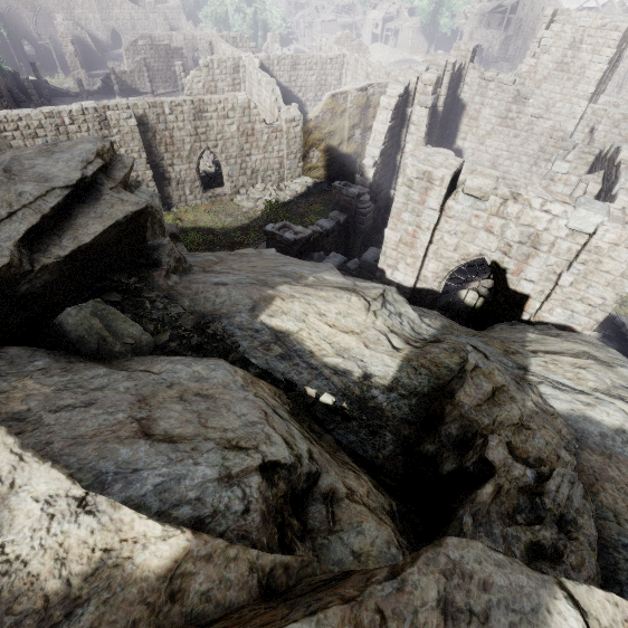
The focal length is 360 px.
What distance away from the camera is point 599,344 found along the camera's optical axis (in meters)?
6.54

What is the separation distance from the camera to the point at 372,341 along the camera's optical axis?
5595mm

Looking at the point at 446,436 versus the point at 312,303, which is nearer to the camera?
the point at 446,436

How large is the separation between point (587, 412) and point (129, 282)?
22.4 feet

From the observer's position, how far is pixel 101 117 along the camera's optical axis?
19183 mm

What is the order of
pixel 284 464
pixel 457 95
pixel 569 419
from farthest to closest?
pixel 457 95 → pixel 569 419 → pixel 284 464

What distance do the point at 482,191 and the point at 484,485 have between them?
25.1 feet

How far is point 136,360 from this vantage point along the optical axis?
4251 mm

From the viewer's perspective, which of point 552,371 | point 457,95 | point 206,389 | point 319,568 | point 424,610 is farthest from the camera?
point 457,95

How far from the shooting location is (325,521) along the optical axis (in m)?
2.94

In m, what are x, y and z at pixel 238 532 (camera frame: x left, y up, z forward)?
(0.49, -1.43, 2.40)

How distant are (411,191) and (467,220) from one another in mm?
1685

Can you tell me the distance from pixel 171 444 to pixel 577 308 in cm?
992

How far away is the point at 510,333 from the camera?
6814 millimetres

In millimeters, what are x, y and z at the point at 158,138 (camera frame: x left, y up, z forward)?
(9165, 10389, 20951)

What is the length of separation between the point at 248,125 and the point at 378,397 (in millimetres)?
22622

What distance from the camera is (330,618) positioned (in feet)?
4.66

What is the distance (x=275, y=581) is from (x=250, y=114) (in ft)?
81.6

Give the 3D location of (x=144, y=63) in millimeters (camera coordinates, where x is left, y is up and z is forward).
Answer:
(18671, 27749, 39057)

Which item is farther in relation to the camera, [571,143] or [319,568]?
[571,143]

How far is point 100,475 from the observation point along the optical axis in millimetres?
2552

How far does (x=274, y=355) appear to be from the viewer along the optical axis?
5279 mm

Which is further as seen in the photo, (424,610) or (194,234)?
(194,234)
